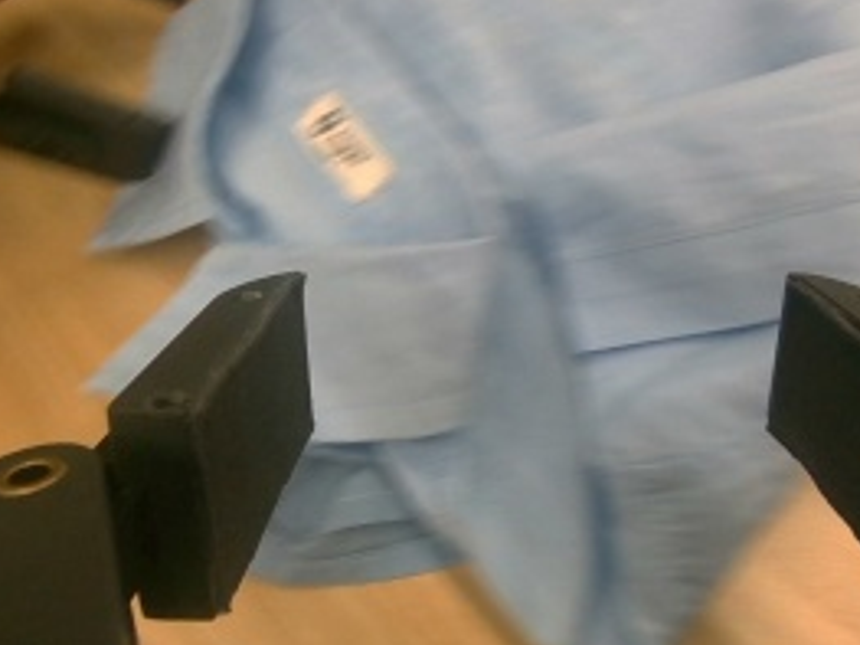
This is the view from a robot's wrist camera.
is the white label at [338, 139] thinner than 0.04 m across Yes
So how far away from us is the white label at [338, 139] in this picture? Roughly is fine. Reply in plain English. The distance from the camera to the white label at [338, 139] is 20 cm.
